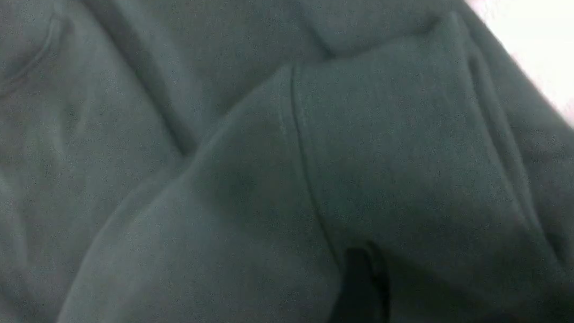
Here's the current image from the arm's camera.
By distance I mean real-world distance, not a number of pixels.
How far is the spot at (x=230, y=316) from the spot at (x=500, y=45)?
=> 12.6 cm.
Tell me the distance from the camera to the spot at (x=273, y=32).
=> 19.2 cm.
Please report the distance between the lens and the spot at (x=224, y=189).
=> 17.3 cm.
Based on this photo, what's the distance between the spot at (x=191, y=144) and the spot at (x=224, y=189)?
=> 4.0 cm.
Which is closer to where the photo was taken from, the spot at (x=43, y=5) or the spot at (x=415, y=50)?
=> The spot at (x=415, y=50).
